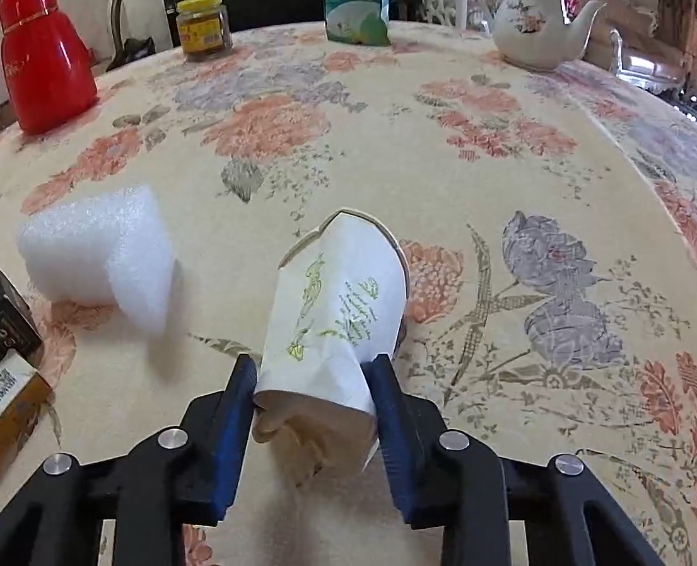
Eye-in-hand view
I need the actual distance from pixel <411, 334> to pixel <9, 264>, not the on-screen one. Use mm. Just the number.
284

I want to know how far the crushed white paper cup is from the camera. Use mm. Just the number.
116

At which pixel can you see the foam, and how far away, in mm?
<104, 255>, 157 mm

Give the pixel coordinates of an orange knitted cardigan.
not in this picture

